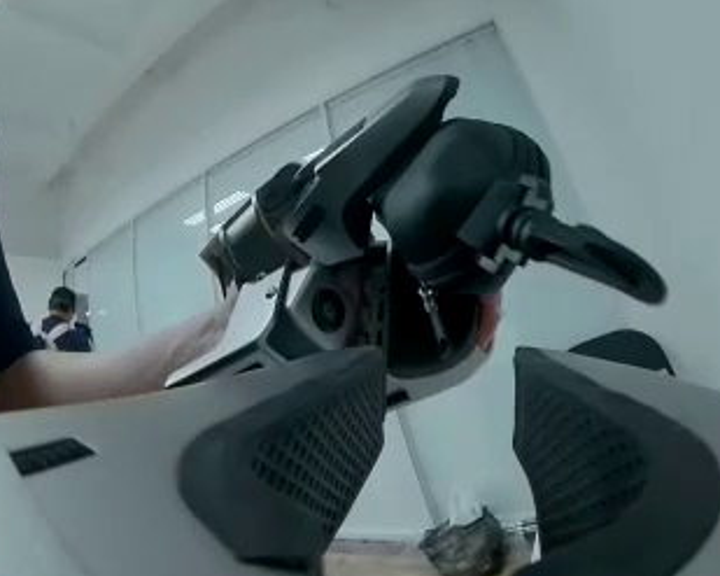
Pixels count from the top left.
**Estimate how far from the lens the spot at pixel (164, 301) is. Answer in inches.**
108

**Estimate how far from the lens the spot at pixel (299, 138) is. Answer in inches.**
80

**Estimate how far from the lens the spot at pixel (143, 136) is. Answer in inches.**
115

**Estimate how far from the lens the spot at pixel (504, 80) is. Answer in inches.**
55

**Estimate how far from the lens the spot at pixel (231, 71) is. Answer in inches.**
92

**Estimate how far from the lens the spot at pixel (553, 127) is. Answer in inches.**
50

